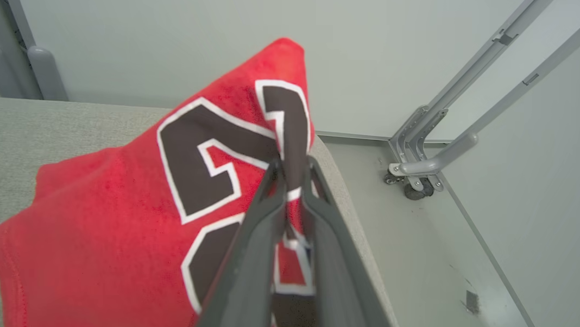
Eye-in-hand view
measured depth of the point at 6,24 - 43.3 centimetres.
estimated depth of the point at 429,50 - 62.9 centimetres.
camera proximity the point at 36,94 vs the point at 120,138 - The point at 120,138.
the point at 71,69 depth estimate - 52.7 centimetres.
